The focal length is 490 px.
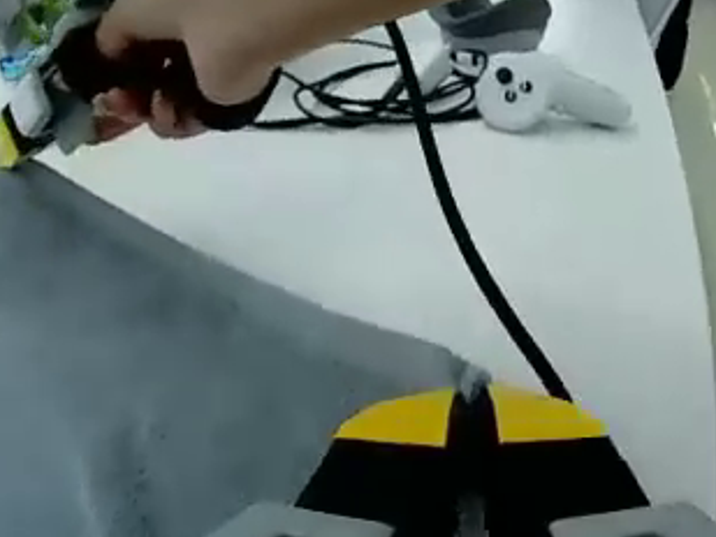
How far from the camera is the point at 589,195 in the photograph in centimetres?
30.5

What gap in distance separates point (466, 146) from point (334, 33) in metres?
0.248

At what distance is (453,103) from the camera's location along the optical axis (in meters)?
0.420

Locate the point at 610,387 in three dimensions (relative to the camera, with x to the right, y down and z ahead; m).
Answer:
(0.107, 0.057, 0.193)

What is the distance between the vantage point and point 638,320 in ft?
0.714

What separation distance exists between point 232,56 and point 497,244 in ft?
0.611

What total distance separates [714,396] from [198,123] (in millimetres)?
258

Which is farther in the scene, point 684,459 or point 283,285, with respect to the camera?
point 283,285

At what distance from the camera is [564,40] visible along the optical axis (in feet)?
1.966

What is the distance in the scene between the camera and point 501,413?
0.100 metres

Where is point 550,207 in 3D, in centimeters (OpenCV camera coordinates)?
(12.4, -3.8, 29.8)

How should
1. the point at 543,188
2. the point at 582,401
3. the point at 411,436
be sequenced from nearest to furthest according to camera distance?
1. the point at 411,436
2. the point at 582,401
3. the point at 543,188

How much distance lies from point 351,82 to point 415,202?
231mm

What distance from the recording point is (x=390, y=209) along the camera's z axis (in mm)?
313

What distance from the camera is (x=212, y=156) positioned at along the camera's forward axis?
1.271 ft

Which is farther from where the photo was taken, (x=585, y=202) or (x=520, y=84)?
(x=520, y=84)

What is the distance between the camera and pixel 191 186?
1.155ft

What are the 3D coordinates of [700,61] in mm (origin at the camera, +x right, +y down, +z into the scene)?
(2441, -1451, 2671)

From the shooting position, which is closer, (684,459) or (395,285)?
(684,459)

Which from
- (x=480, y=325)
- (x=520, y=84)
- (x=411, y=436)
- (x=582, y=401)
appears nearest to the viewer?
(x=411, y=436)

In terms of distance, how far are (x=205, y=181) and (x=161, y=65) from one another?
6.88 inches

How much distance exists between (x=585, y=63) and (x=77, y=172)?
575 mm

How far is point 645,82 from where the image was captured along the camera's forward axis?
1.528ft
